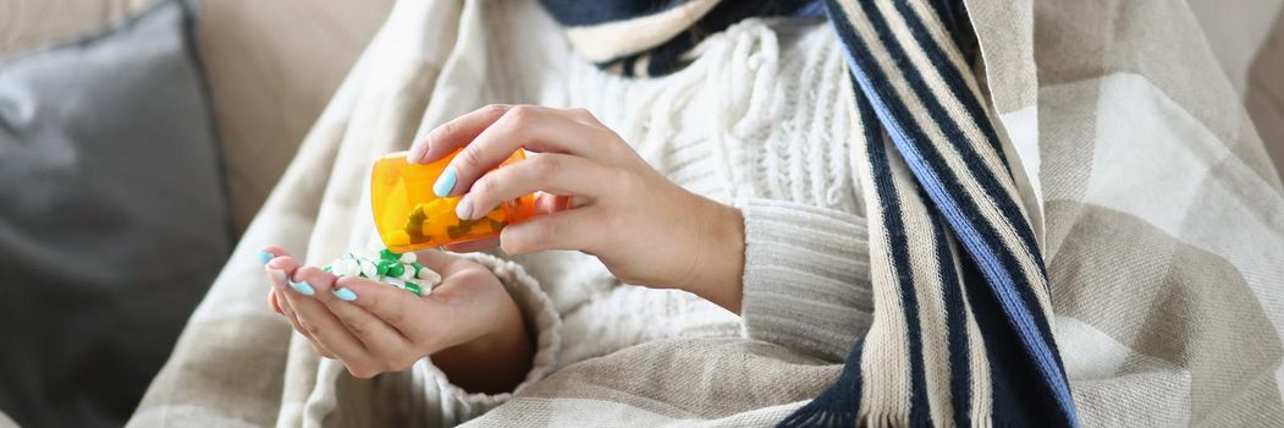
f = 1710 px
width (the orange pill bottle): 4.5 centimetres.
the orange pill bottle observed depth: 86.8 centimetres.
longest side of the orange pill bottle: 8.4 centimetres.
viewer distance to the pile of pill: 91.0 centimetres.
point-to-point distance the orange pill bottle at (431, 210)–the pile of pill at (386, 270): 6.0 centimetres.
